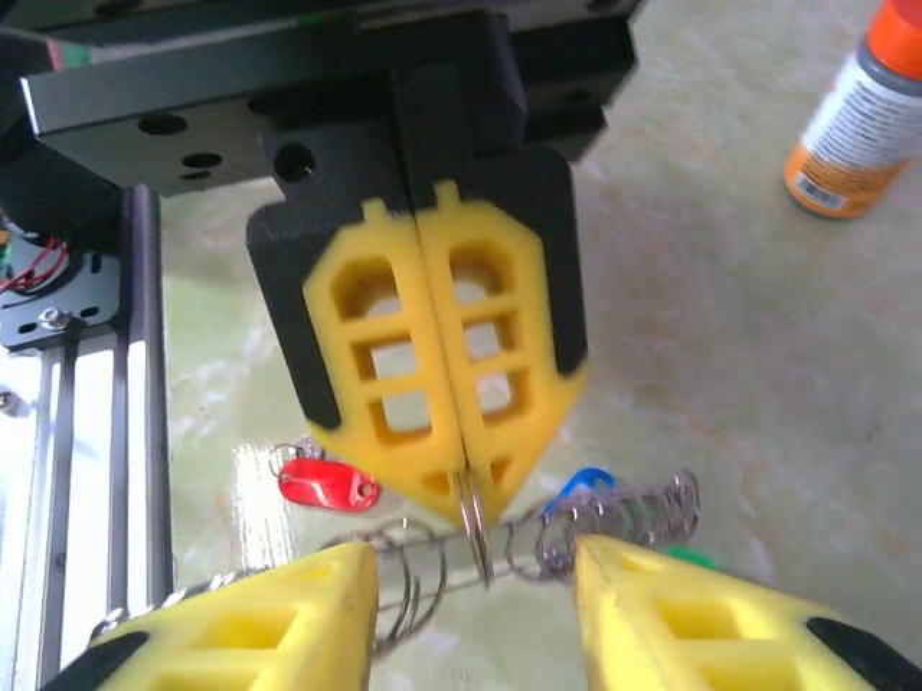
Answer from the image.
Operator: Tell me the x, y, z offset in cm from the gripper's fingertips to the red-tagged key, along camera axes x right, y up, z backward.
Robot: (-6.6, -2.9, -17.1)
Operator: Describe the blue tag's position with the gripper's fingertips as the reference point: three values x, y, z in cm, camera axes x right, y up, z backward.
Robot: (5.2, -2.6, -16.0)
